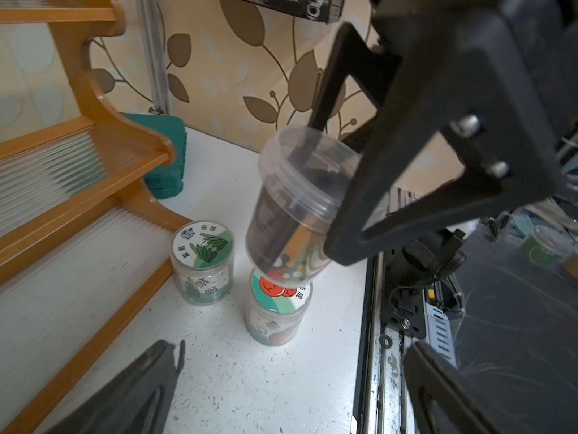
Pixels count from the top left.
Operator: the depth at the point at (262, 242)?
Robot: Estimated at 12.7 centimetres.
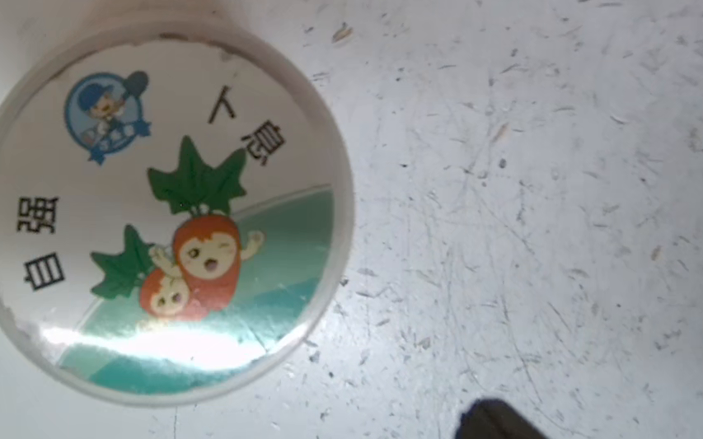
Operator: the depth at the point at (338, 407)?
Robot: Estimated at 25.7 centimetres.
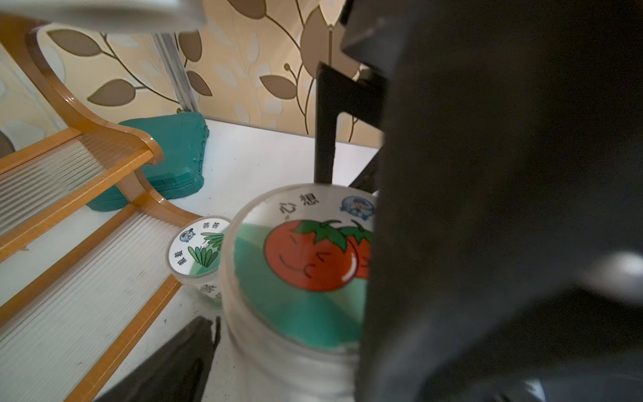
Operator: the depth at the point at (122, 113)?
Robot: Estimated at 57.5 centimetres.
